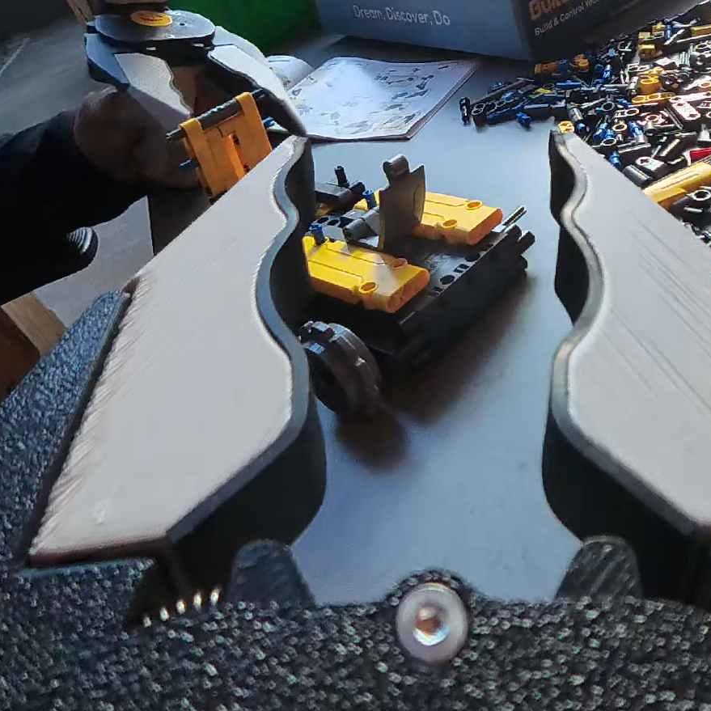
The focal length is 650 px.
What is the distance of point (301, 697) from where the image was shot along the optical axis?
0.181 ft

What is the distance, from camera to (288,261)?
0.101 meters

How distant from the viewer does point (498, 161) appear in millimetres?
350

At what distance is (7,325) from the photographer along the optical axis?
110.1 centimetres

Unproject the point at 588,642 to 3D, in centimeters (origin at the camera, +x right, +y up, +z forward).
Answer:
(1.9, -2.1, 5.5)

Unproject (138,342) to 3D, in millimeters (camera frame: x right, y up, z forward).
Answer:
(-27, 3, 89)

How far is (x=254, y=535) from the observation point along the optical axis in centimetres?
7.5

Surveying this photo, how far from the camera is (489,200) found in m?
0.326

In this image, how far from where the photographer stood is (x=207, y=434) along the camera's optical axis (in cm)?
7.7

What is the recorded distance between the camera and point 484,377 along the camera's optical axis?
243 mm
